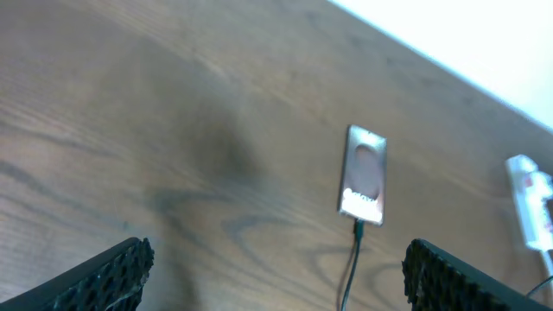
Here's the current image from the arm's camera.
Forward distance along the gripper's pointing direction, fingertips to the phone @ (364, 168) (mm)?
about 339 mm
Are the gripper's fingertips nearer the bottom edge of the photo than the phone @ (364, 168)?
yes
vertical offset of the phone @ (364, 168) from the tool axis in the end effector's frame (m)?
down 0.151 m
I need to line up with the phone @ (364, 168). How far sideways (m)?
right 0.141 m
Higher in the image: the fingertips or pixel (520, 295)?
the fingertips
